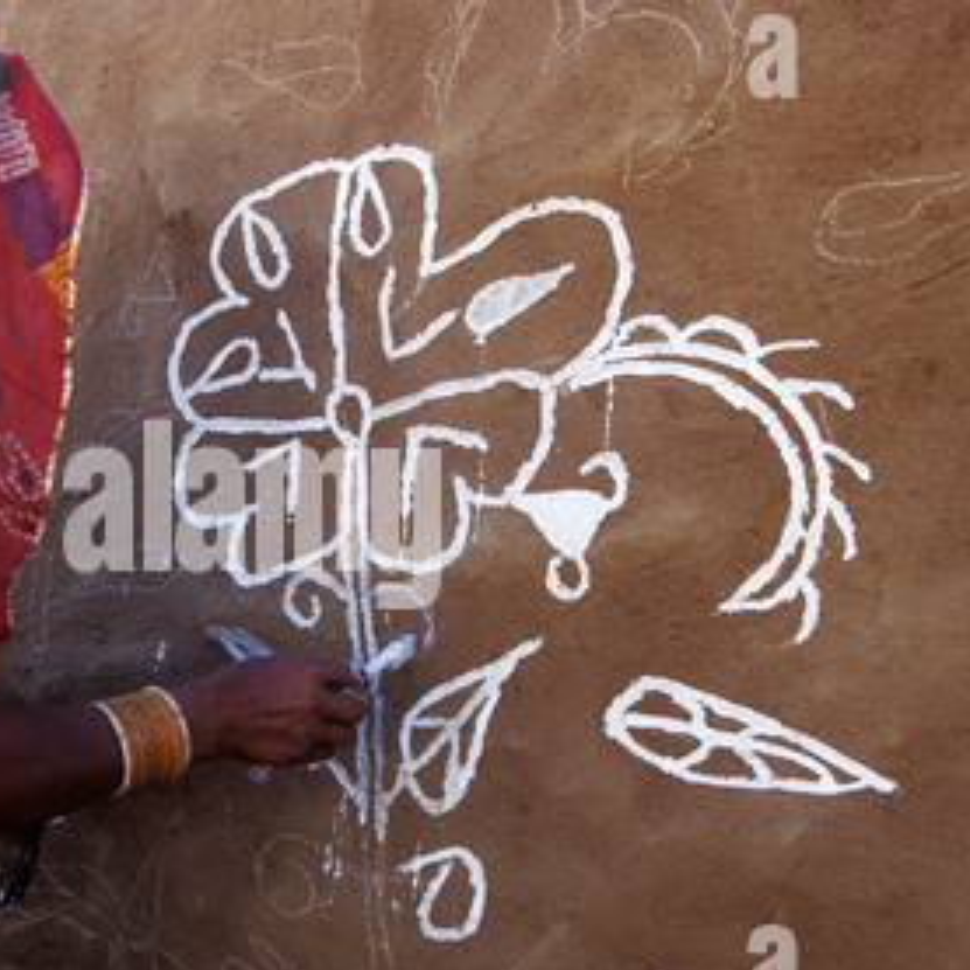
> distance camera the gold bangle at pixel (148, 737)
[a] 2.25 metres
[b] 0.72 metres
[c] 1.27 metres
[c] 1.27 metres
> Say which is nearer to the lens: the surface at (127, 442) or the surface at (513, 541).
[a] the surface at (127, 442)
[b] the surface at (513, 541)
[b] the surface at (513, 541)
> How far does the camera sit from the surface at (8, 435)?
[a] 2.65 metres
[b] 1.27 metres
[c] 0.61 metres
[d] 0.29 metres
[b] 1.27 metres
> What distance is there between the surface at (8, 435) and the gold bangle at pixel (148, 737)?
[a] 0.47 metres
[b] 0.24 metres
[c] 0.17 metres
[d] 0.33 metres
[b] 0.24 metres
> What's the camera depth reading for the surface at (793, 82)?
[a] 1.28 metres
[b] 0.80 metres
[a] 1.28 metres
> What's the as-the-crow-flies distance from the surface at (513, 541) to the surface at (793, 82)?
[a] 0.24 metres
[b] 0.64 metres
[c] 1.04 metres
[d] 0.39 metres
[d] 0.39 metres
